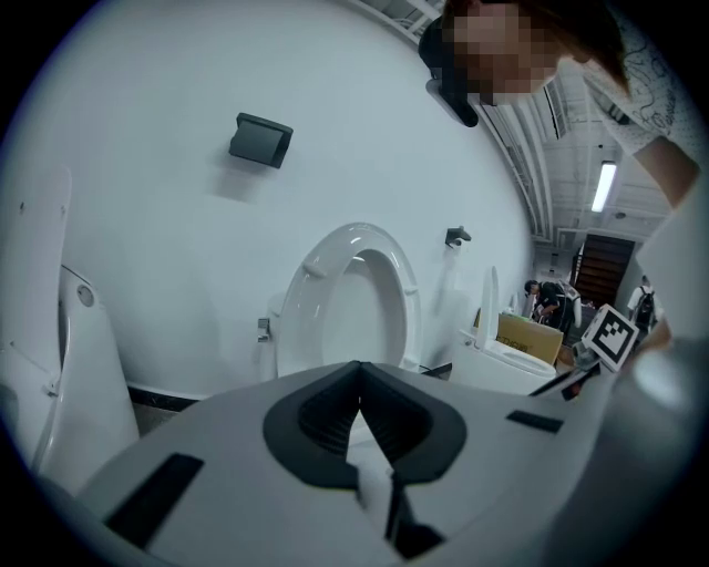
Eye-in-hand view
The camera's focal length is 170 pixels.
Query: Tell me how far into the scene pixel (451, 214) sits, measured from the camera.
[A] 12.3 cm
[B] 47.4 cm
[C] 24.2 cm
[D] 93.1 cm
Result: [D] 93.1 cm
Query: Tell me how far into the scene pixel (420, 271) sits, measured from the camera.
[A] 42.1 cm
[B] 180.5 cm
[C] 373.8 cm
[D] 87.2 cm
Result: [D] 87.2 cm
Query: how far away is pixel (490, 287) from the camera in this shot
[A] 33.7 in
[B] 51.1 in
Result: [A] 33.7 in
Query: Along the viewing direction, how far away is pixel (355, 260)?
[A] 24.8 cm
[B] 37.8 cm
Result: [B] 37.8 cm
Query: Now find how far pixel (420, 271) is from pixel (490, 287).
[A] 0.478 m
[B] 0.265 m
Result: [A] 0.478 m
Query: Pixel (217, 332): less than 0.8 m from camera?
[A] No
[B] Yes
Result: [B] Yes
